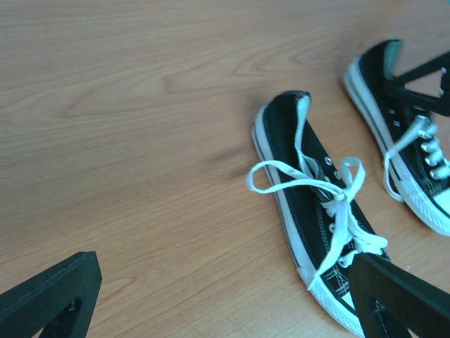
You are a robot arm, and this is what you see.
**does the gripper need to shift right to line up with the white sole at (x=415, y=196)
a. Yes
b. No**
a

**Under 75 centimetres from my fingertips to the shoe at (x=396, y=112)?
a. No
b. Yes**
b

**Along the gripper's forward direction, how far do the fingertips have left to the white sole at (x=415, y=196)?
a. 92.9 centimetres
b. 9.9 centimetres
c. 20.9 centimetres
d. 44.1 centimetres**
c

